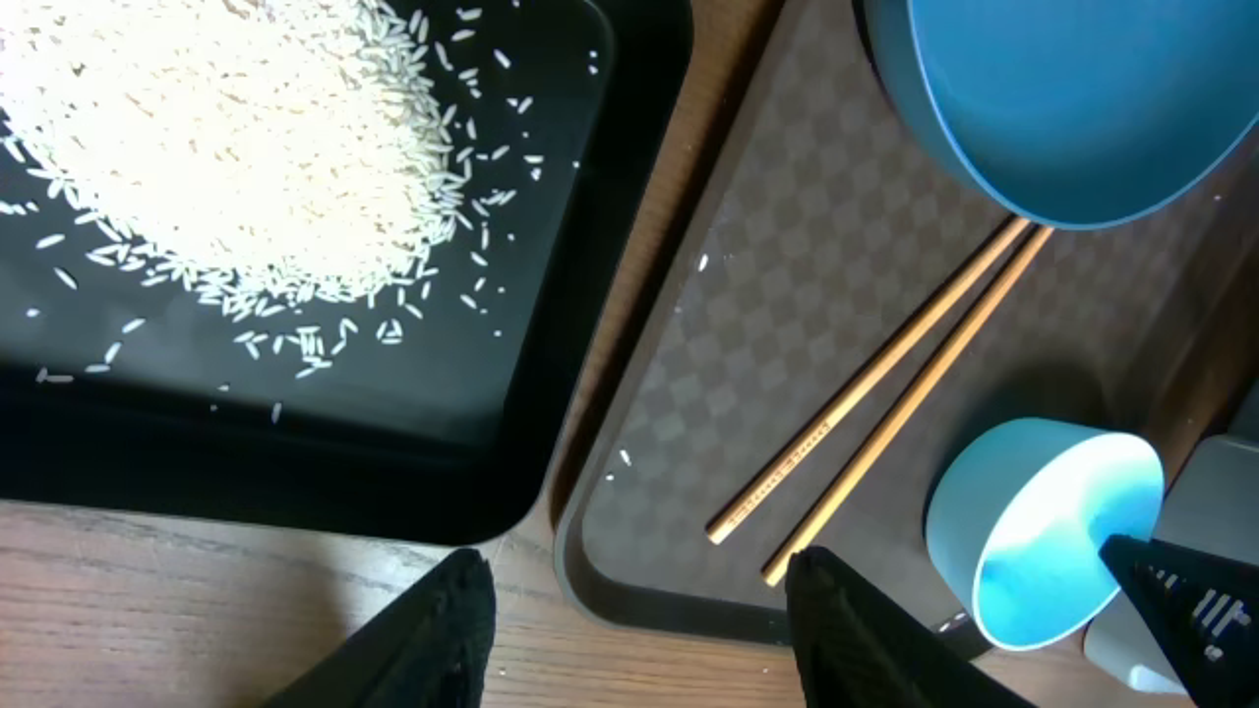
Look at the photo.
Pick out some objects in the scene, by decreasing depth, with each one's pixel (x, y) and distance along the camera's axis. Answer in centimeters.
1. light blue cup: [1018, 526], 35.6 cm
2. blue bowl: [1067, 113], 27.4 cm
3. gray checkered tray: [819, 229], 26.1 cm
4. black baking tray: [117, 394], 19.8 cm
5. white rice pile: [258, 156], 19.0 cm

